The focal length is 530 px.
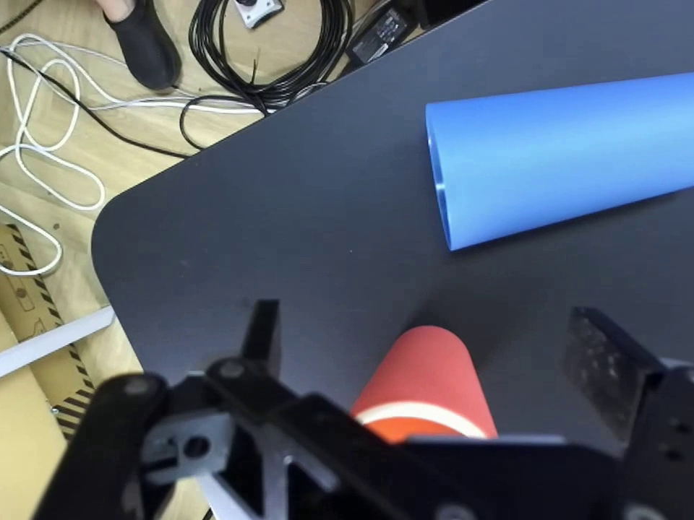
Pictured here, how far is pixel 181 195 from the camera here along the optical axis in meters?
0.409

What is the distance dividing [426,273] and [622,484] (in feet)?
1.003

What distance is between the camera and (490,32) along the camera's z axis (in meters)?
0.343

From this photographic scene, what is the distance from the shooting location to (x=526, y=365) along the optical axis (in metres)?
0.380

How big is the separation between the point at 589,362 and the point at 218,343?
32.8 centimetres

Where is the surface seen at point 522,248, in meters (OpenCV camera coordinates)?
(0.118, -0.008, 0.364)

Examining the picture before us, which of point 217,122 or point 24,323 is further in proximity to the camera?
point 24,323

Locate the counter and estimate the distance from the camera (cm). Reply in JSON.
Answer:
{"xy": [294, 237], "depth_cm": 39.6}

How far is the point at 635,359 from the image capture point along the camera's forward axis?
5.11 inches

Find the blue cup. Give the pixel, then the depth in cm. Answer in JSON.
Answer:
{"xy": [584, 159], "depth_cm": 28.4}

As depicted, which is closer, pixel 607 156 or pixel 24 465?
pixel 607 156

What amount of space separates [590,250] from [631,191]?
67 mm

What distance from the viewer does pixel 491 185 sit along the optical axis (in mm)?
284

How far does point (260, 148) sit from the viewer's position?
38.8cm

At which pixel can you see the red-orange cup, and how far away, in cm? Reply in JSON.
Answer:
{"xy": [423, 375], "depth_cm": 27.4}

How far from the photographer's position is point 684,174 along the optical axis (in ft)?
0.953

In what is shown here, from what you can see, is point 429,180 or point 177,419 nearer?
point 177,419

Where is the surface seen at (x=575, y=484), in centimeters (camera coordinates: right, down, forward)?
(3.7, 3.6, 8.8)

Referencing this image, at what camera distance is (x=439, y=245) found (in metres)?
0.375

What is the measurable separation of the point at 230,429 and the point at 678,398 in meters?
0.090
